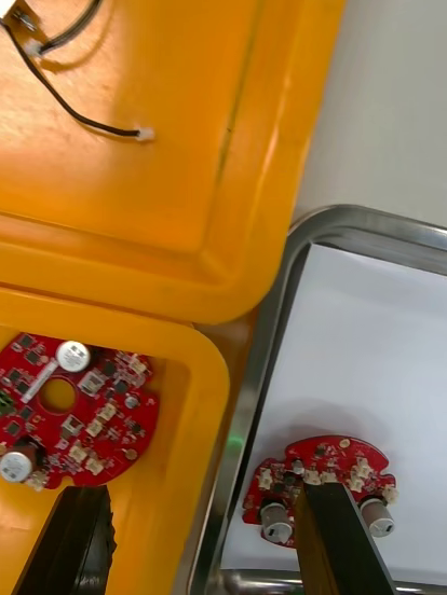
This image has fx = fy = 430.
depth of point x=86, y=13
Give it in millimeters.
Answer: around 193 mm
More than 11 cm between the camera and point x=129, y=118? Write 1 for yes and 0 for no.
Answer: 1
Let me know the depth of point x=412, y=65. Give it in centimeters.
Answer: around 22.9 cm
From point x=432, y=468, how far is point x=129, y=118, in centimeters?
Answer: around 28.2 cm
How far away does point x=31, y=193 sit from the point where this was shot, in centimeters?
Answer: around 20.4 cm
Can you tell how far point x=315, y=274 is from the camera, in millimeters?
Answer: around 240 mm
